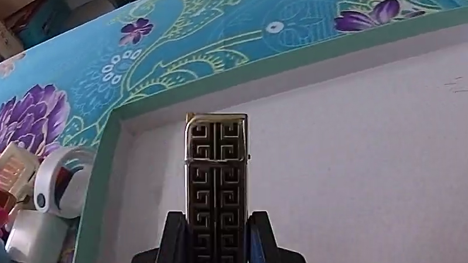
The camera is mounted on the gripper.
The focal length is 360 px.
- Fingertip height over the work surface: 72 millimetres.
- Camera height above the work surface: 189 millimetres.
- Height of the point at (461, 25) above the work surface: 16 millimetres.
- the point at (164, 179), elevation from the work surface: 0 millimetres.
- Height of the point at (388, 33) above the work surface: 24 millimetres.
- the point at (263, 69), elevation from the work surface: 23 millimetres.
